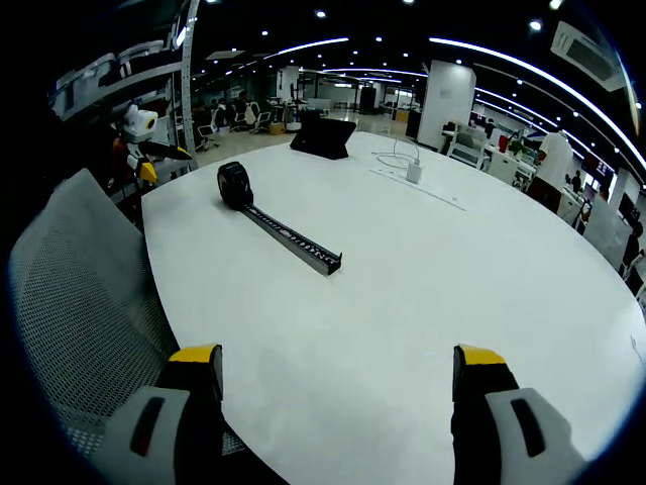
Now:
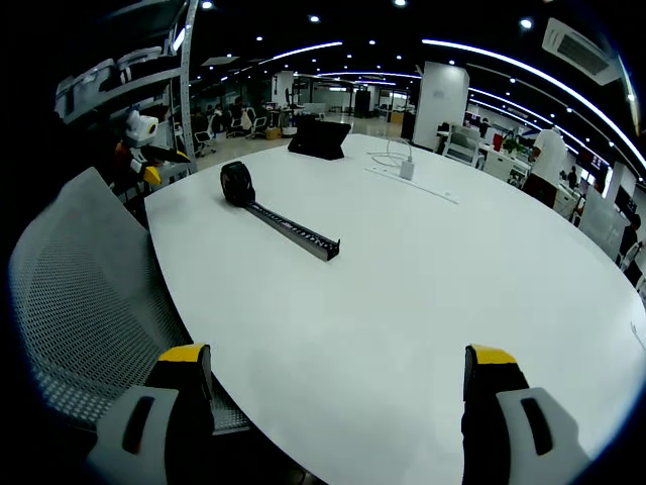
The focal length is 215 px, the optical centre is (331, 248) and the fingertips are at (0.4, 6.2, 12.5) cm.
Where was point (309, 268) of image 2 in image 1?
[308, 282]
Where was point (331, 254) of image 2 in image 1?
[332, 268]
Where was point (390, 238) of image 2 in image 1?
[394, 249]
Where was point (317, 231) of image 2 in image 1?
[317, 242]
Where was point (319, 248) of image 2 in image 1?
[319, 261]
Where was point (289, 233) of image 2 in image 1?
[287, 243]
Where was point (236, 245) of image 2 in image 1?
[231, 253]
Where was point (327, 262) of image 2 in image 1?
[327, 277]
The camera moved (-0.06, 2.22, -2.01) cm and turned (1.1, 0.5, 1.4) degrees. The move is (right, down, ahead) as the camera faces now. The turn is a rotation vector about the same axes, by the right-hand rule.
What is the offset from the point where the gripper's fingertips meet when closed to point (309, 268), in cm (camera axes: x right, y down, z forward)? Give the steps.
Same point in image 1: (308, 282)
Lens distortion: small
Without the rotation = (308, 282) rotated by (-1.1, -0.5, -1.4) degrees = (307, 287)
Shift in y = 287 - 268 = 19 px
Pixels from centre = 287 - 248 = 39 px
Depth = (focal length * move down - pixels from centre * move ahead) / shift = (215 * 2.22 - 39 * (-2.01)) / 19 = (477.3 - (-78.39)) / 19 = 555.69 / 19 = 29.2 cm
Right of the camera = (x - centre x) * depth / focal length = (309 - 331) * 29.2 / 215 = -3.0 cm
Down from the camera = (y - centre y) * depth / focal length = (268 - 248) * 29.2 / 215 = 2.7 cm
From the fingertips = (right, down, depth) - fingertips = (-3.0, 2.7, 29.2) - (0.4, 6.2, 12.5) = (-3.4, -3.5, 16.7) cm
If I closed now, would that point be between the fingertips? no
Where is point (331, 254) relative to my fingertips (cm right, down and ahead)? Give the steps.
Same point in image 1: (332, 268)
Lens distortion: small
Without the rotation = (332, 268) rotated by (-1.1, -0.5, -1.4) degrees = (331, 272)
Shift in y = 272 - 254 = 18 px
Pixels from centre = 272 - 248 = 24 px
Depth = (focal length * move down - pixels from centre * move ahead) / shift = (215 * 2.22 - 24 * (-2.01)) / 18 = (477.3 - (-48.24)) / 18 = 525.54 / 18 = 29.2 cm
Right of the camera = (x - centre x) * depth / focal length = (331 - 331) * 29.2 / 215 = 0.0 cm
Down from the camera = (y - centre y) * depth / focal length = (254 - 248) * 29.2 / 215 = 0.8 cm
From the fingertips = (right, down, depth) - fingertips = (0.0, 0.8, 29.2) - (0.4, 6.2, 12.5) = (-0.4, -5.4, 16.7) cm
If I closed now, would that point be between the fingertips? no
